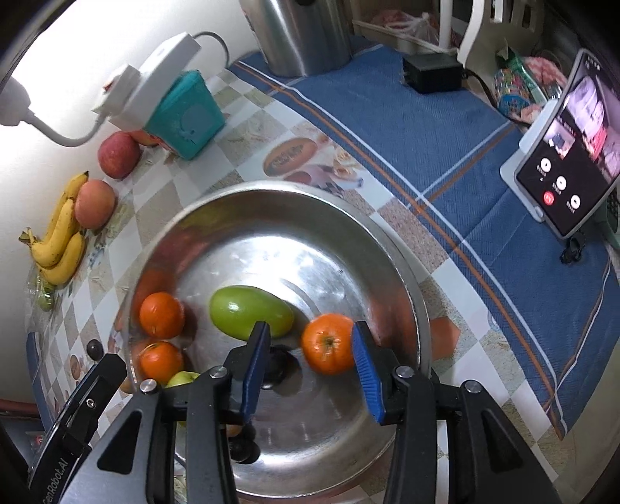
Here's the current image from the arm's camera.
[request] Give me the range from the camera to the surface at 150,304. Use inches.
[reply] 6.1 inches
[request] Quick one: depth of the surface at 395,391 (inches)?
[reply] 2.7 inches
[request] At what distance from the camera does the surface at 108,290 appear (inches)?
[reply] 8.5 inches
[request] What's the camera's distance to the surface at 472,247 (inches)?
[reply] 5.9 inches
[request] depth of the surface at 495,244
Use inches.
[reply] 5.7 inches
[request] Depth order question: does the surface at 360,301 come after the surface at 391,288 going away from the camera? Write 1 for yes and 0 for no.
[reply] 1
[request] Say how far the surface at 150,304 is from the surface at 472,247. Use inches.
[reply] 9.9 inches
